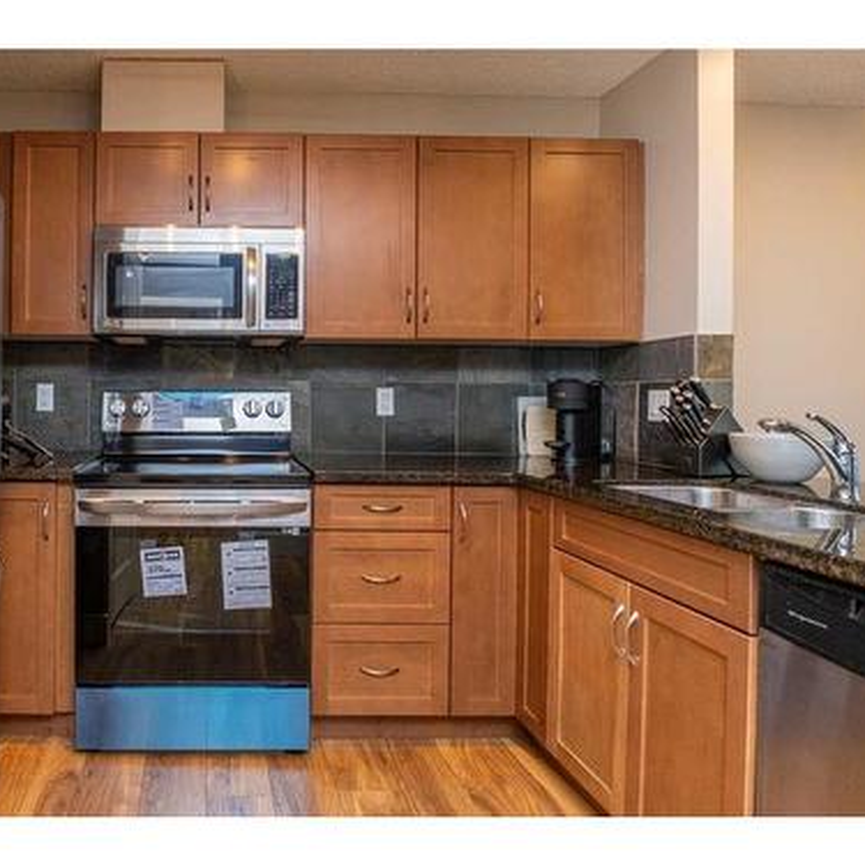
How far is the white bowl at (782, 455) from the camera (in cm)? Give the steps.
Endpoints: (731, 457), (821, 457)
Real span ≈ 24.3 cm
Span in pixels = 821 - 731 = 90 px
Focal length ≈ 860 px
Depth = focal length * real span / span in pixels = 860 * 24.3 / 90 = 232.2 cm
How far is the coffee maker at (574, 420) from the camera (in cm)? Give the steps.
Endpoints: (574, 377), (574, 463)
Real span ≈ 32.4 cm
Span in pixels = 463 - 377 = 86 px
Depth = focal length * real span / span in pixels = 860 * 32.4 / 86 = 324.0 cm
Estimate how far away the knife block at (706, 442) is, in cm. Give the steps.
Endpoints: (668, 430), (743, 430)
Real span ≈ 22.6 cm
Span in pixels = 743 - 668 = 75 px
Depth = focal length * real span / span in pixels = 860 * 22.6 / 75 = 259.1 cm
